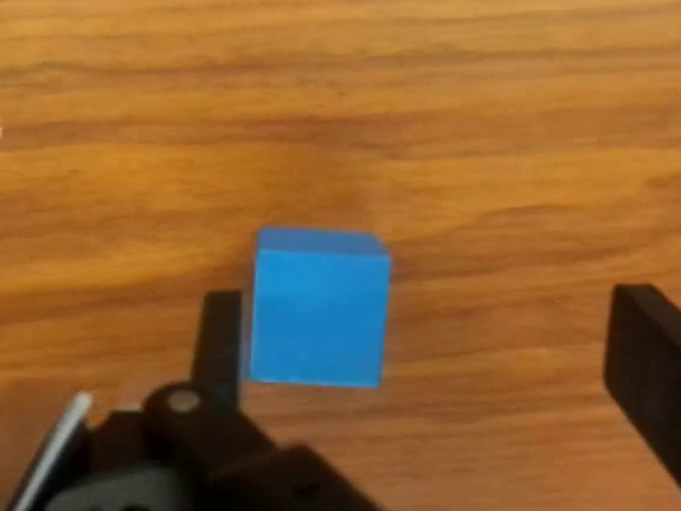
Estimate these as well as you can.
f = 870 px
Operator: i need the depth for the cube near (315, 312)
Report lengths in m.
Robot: 0.193 m.
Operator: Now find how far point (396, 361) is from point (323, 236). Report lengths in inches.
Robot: 1.7 in.
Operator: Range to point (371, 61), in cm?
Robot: 21.3 cm.
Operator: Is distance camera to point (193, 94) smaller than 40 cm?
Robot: Yes.
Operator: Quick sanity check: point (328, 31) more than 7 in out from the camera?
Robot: Yes.
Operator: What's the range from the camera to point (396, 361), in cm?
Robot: 23.1 cm.
